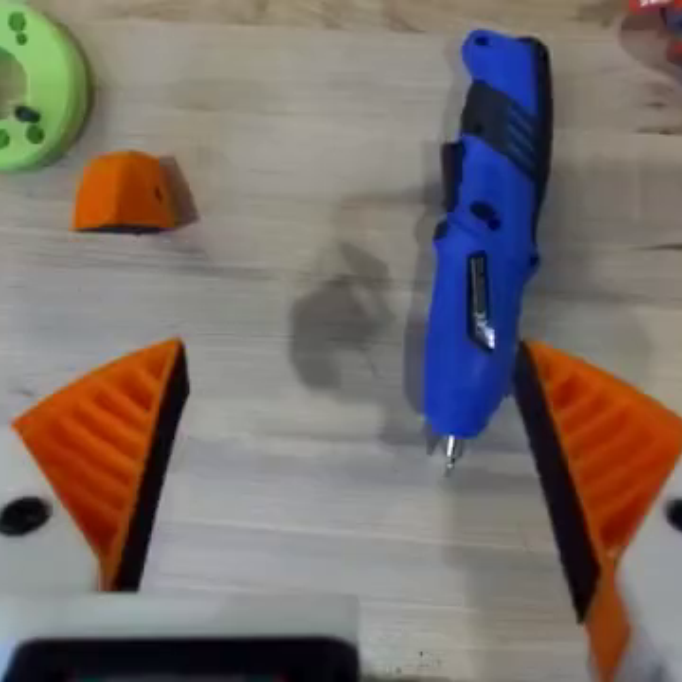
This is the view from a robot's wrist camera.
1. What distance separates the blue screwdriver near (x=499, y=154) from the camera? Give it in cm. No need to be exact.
34
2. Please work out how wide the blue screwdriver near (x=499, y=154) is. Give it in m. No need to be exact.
0.05
